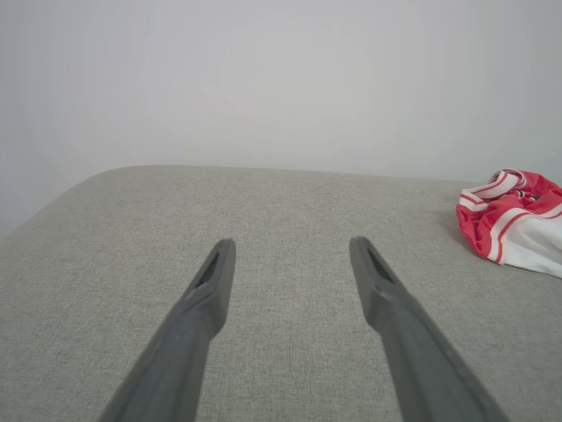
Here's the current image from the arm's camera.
[INFO] pixel (498, 99) distance from lens: 54.7 centimetres
[INFO] pixel (373, 376) to pixel (477, 62) dist: 59.1 centimetres
[INFO] distance from camera to pixel (368, 287): 8.2 centimetres
[INFO] which farther pixel (373, 376) or pixel (69, 65): Pixel (69, 65)
[INFO] viewer distance to pixel (304, 377): 19.4 centimetres
[INFO] shallower of pixel (477, 62) and pixel (285, 358): Pixel (285, 358)
